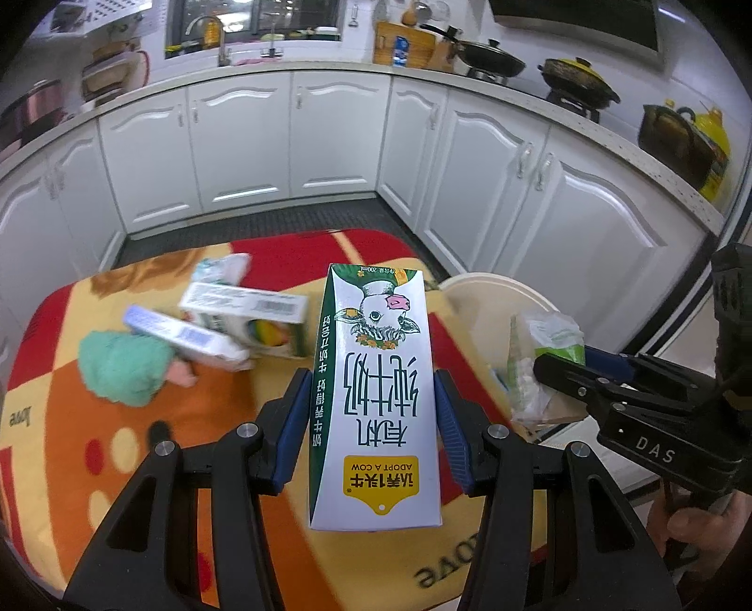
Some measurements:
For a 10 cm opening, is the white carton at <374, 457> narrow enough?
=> Yep
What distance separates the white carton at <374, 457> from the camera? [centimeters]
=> 9.0
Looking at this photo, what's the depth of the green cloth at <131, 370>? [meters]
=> 0.152
